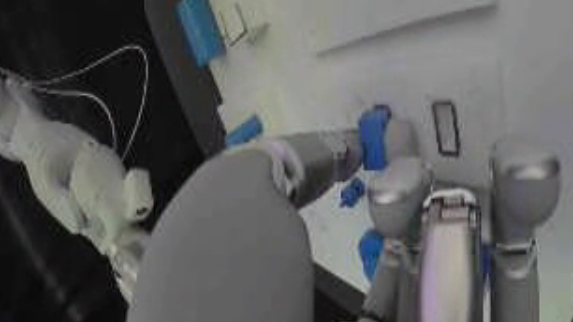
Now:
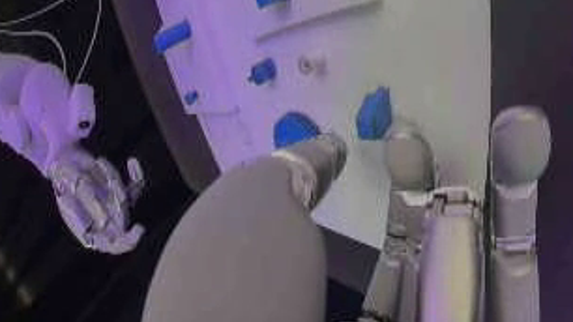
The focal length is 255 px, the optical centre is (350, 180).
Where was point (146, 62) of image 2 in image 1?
[201, 120]
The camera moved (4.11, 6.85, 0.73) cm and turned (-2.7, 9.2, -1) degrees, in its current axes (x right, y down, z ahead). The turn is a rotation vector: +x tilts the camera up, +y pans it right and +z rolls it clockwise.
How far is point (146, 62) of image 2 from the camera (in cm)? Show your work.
Same point in image 1: (201, 120)
Lens distortion: too large to triangulate
Depth by eye ≈ 40.3 cm
